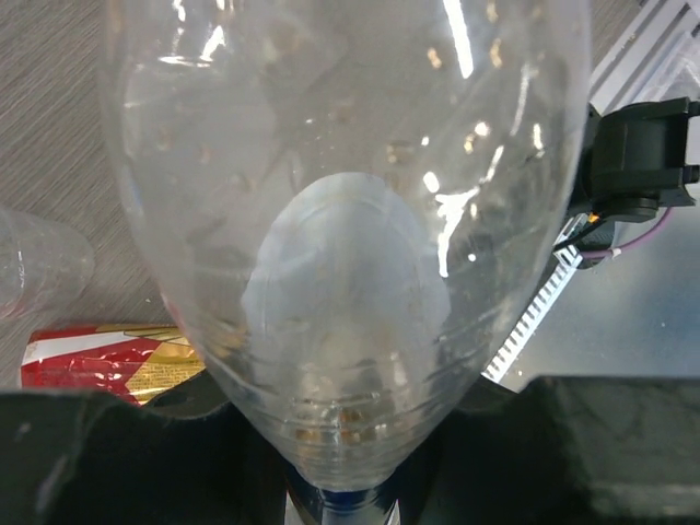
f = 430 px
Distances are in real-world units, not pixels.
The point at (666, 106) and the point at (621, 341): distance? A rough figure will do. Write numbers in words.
twenty-eight centimetres

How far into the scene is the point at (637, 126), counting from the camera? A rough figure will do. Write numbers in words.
thirty-two centimetres

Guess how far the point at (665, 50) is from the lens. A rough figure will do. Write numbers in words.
fifty-one centimetres

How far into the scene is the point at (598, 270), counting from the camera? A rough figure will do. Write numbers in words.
forty-eight centimetres

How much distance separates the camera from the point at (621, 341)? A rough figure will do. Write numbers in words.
forty-nine centimetres

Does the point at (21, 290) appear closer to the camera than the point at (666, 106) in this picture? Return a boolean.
true

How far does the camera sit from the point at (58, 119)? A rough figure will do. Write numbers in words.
thirty-one centimetres

